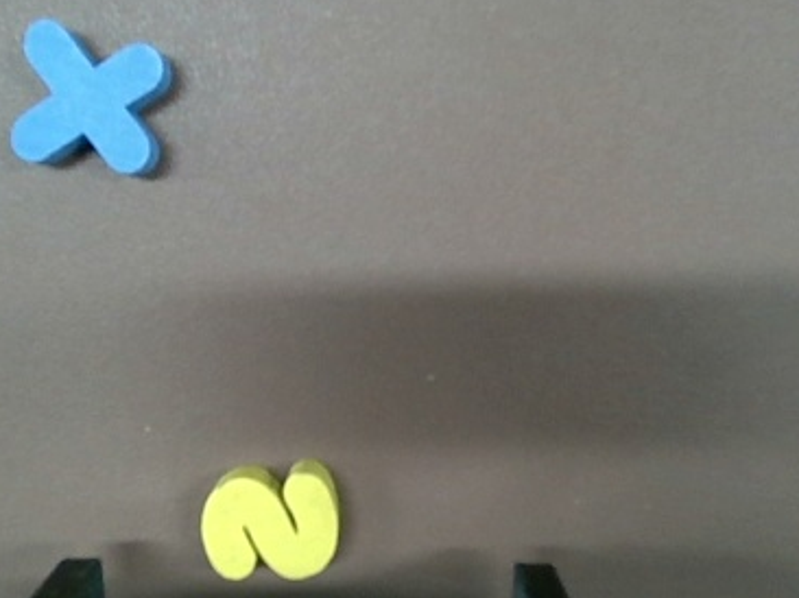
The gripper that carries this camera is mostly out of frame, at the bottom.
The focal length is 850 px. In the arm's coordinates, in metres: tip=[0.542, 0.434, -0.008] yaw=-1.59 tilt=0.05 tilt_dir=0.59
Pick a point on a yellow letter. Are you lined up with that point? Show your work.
Yellow letter: pixel (256, 518)
Spot straight below the gripper: (314, 594)
Offset right in the picture ≈ -0.008 m
Offset up in the picture ≈ 0.019 m
Picture right, in the arm's axes = (cos(yaw), sin(yaw)) = (cos(-1.59), sin(-1.59)) = (-0.019, -1.000)
Picture up, in the arm's axes = (-sin(yaw), cos(yaw)) = (1.000, -0.019)
Move = offset right × picture right + offset up × picture up = -0.008 × (-0.019, -1.000) + 0.019 × (1.000, -0.019) = (0.019, 0.008) m
Goal = tip + move = (0.542, 0.434) + (0.019, 0.008) = (0.561, 0.442) m
Distance to move = √(0.019² + 0.008²) = 0.021 m
Lined up (within 0.02 m)? 0.021 ≥ 0.02, so no
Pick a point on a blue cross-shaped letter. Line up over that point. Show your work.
Blue cross-shaped letter: pixel (94, 103)
Spot straight below the gripper: (314, 594)
Offset right in the picture ≈ -0.035 m
Offset up in the picture ≈ 0.093 m
Picture right, in the arm's axes = (cos(yaw), sin(yaw)) = (cos(-1.59), sin(-1.59)) = (-0.019, -1.000)
Picture up, in the arm's axes = (-sin(yaw), cos(yaw)) = (1.000, -0.019)
Move = offset right × picture right + offset up × picture up = -0.035 × (-0.019, -1.000) + 0.093 × (1.000, -0.019) = (0.094, 0.033) m
Goal = tip + move = (0.542, 0.434) + (0.094, 0.033) = (0.636, 0.467) m
Distance to move = √(0.094² + 0.033²) = 0.100 m
Lined up before the move (within 0.02 m)? 0.100 ≥ 0.02, so no
